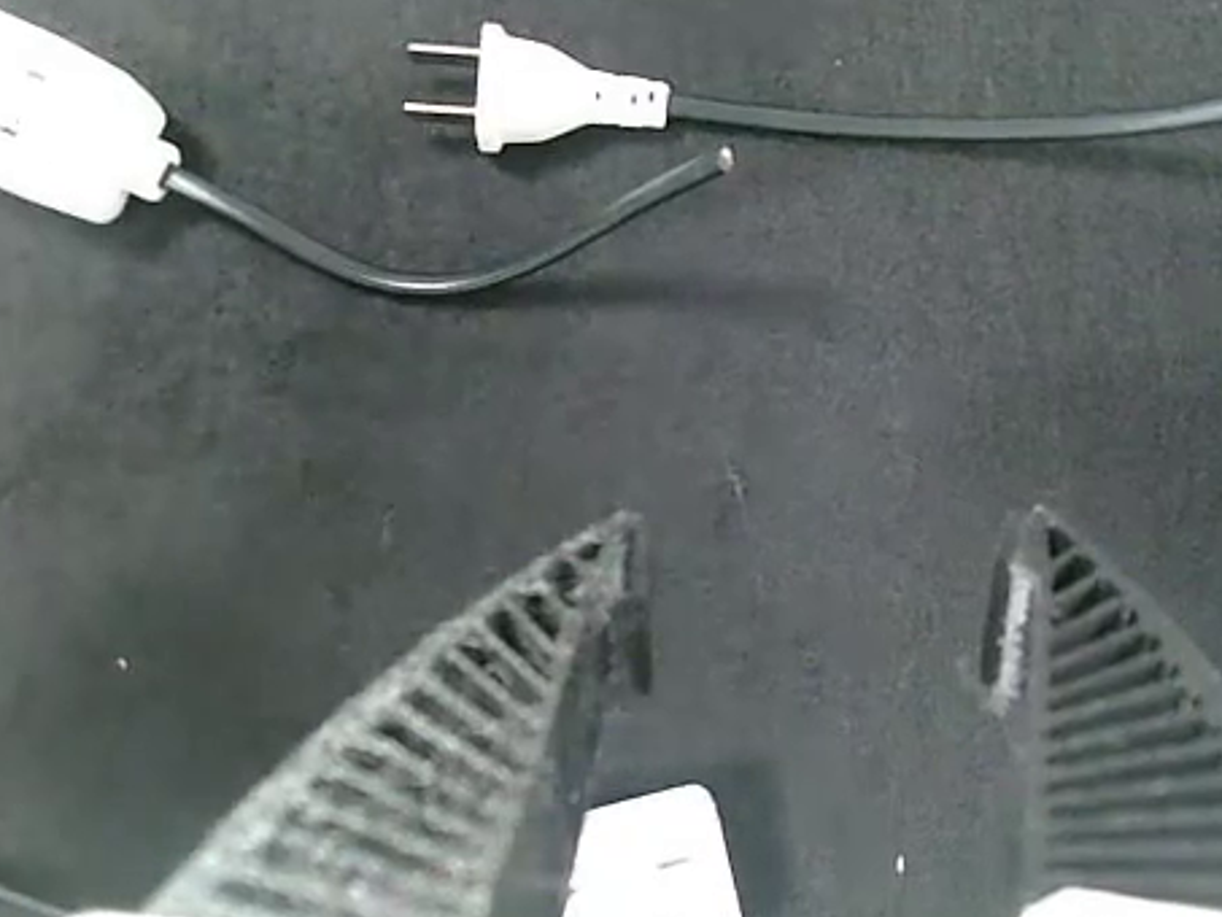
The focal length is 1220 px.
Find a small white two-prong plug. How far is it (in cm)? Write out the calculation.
Position in the image: (538, 93)
Edges: (517, 143), (550, 46)
Apparent size = √((550 - 517)² + (143 - 46)²) = 102 px
Physical size ≈ 2.0 cm
Depth = focal length × physical size / apparent size = 1220 × 2.0 / 102 = 23.9 cm
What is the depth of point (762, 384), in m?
0.245
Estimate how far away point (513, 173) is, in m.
0.250
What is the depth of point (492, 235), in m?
0.248
